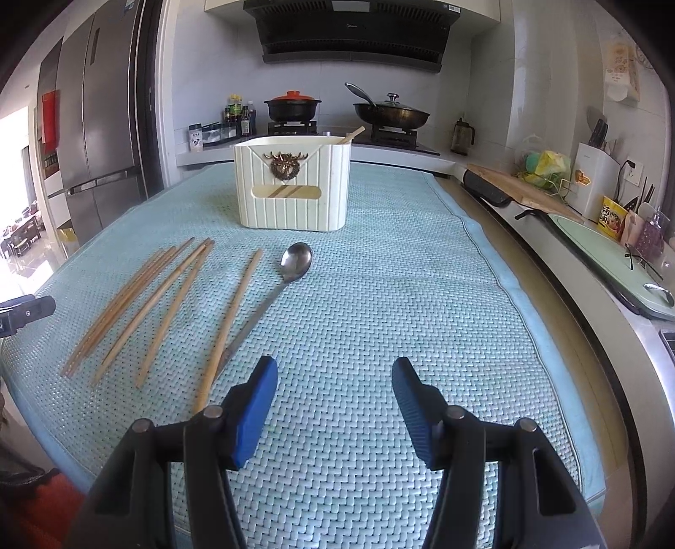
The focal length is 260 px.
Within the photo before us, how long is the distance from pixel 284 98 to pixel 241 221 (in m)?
0.849

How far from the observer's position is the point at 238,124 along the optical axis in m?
1.037

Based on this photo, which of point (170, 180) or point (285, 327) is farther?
point (170, 180)

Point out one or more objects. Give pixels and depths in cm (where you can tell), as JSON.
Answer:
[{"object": "side counter", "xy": [562, 262]}, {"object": "black pot", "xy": [293, 108], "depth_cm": 85.3}, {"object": "lidded pan", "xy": [390, 112], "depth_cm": 78.2}]

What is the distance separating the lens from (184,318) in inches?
8.48

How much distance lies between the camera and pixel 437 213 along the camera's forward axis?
1.395 ft

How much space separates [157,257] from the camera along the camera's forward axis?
29.7 cm

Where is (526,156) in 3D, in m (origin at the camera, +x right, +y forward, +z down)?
(0.681, 0.633, -0.479)

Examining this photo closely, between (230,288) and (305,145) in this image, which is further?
(305,145)

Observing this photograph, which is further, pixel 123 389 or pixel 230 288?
pixel 230 288

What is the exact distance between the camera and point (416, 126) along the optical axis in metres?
0.852

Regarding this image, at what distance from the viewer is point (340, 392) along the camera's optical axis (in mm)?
171

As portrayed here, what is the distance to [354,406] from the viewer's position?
0.532 feet

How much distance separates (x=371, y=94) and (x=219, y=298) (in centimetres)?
131.6

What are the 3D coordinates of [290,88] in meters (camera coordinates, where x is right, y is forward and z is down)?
(-0.223, 1.036, -1.059)

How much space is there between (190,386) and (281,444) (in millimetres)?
81

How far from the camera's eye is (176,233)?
14.07 inches

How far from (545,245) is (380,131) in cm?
82.3
